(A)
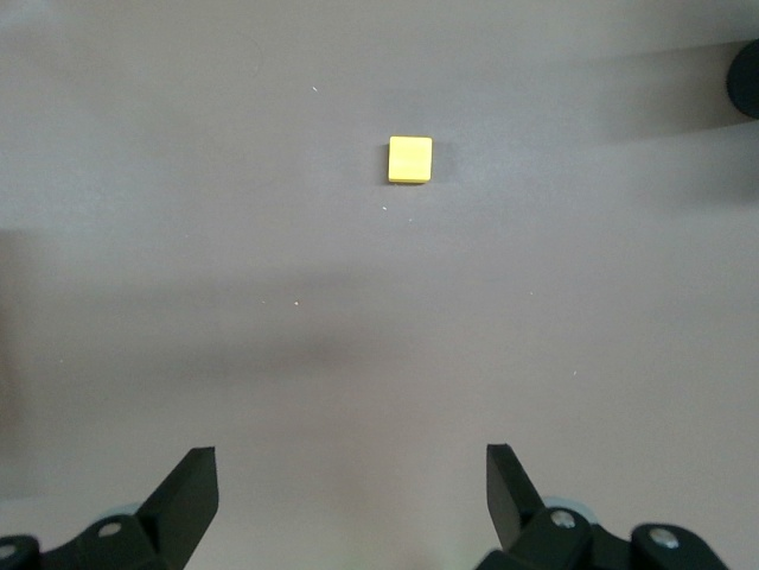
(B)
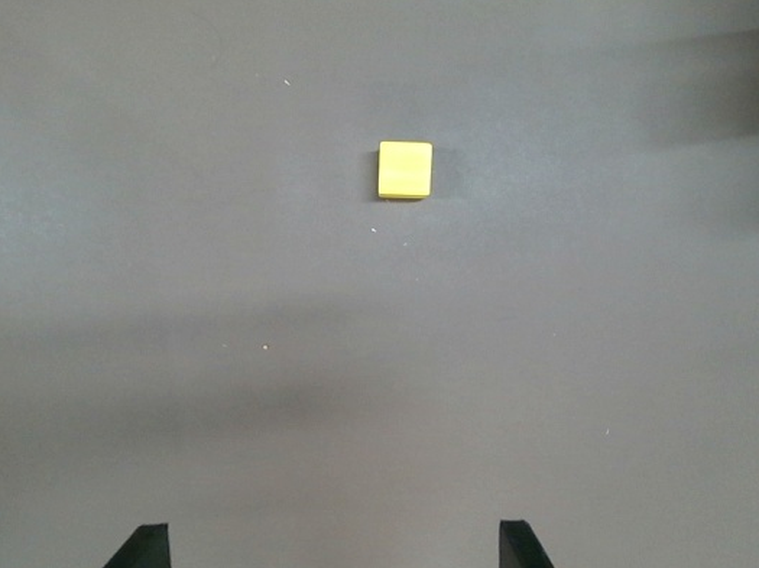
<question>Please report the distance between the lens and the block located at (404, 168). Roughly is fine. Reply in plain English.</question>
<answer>Its depth is about 533 mm.</answer>
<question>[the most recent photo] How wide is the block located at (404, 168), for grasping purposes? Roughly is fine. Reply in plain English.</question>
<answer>Just about 52 mm.</answer>
